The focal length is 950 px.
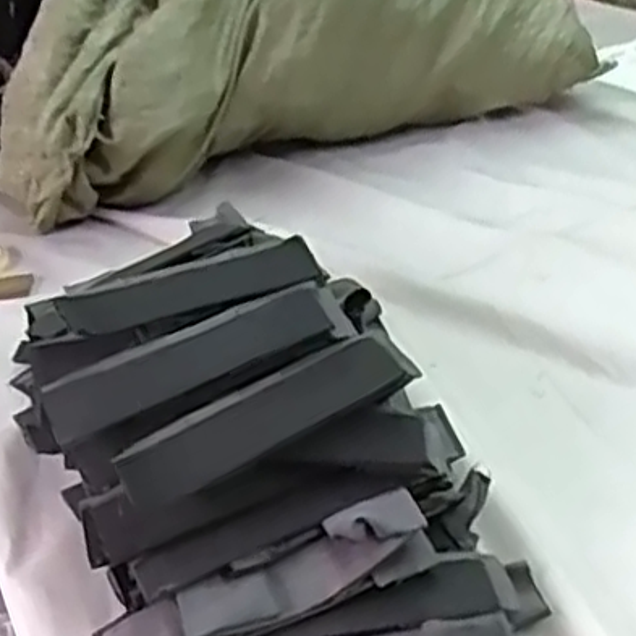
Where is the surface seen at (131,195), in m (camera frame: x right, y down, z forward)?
(-0.210, -0.139, 1.068)

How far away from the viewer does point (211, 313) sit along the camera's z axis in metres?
0.62

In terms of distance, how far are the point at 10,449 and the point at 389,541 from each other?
356 millimetres

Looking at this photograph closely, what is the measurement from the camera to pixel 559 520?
623 mm

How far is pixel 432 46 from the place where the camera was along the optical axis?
3.770 feet

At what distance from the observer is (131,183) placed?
1.05m

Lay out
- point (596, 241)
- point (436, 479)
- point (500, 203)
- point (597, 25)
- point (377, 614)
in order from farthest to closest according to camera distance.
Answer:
point (597, 25) → point (500, 203) → point (596, 241) → point (436, 479) → point (377, 614)

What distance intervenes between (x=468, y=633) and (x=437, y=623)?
0.68 inches

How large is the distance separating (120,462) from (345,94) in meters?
0.71

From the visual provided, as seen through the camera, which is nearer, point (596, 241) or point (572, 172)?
point (596, 241)

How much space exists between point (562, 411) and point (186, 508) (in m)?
0.30

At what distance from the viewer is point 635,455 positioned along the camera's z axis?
680 mm

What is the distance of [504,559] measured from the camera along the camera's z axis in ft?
1.97

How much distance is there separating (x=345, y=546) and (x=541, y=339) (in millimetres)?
324

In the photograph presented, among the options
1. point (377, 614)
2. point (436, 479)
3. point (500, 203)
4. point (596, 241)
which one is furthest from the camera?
point (500, 203)

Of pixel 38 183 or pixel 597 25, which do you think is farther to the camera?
pixel 597 25

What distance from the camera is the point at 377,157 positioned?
1.17 metres

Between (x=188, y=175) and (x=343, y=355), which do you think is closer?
(x=343, y=355)

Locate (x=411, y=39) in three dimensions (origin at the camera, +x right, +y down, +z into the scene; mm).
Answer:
(110, -329, 1133)

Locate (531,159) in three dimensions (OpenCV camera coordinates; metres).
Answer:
(0.245, -0.183, 1.110)

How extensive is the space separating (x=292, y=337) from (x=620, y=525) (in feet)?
0.80

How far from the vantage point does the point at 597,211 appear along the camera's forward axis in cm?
98.9

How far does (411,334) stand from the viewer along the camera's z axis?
803 mm
